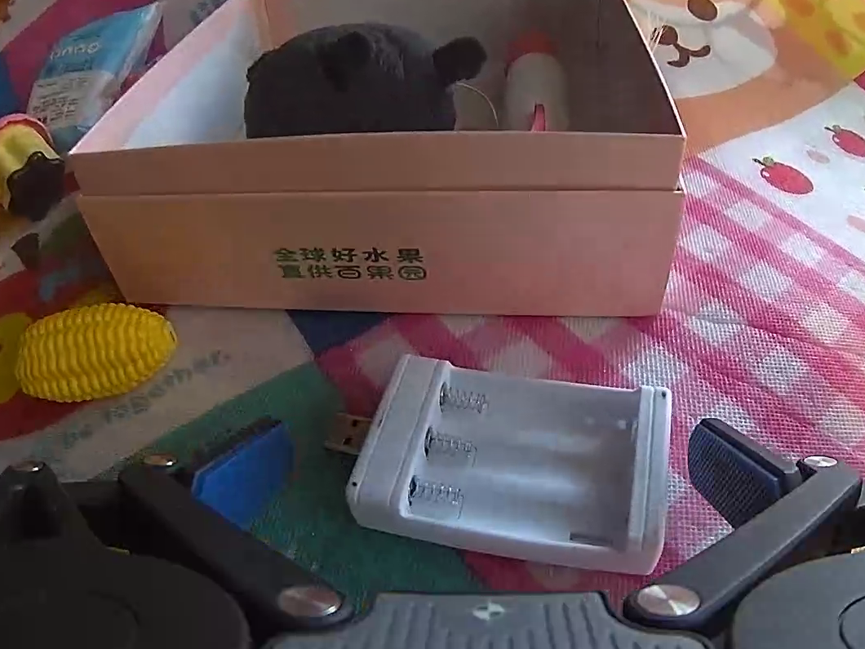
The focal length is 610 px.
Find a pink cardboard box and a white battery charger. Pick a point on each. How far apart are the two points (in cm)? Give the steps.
Pink cardboard box: at (382, 234), depth ≈ 17.7 cm
White battery charger: at (512, 479), depth ≈ 14.9 cm
Gap across the image ≈ 7.4 cm
Depth gap = 17.7 - 14.9 = 2.8 cm
Distance = sqrt(gap across the image^2 + depth gap^2) = sqrt(7.4^2 + 2.8^2) = 7.9 cm
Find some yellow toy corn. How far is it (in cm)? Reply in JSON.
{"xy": [91, 353], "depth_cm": 16.5}
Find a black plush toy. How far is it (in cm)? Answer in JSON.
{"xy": [357, 82], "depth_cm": 20.1}
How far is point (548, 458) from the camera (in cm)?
15.3
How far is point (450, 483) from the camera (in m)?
0.146
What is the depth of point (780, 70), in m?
0.359
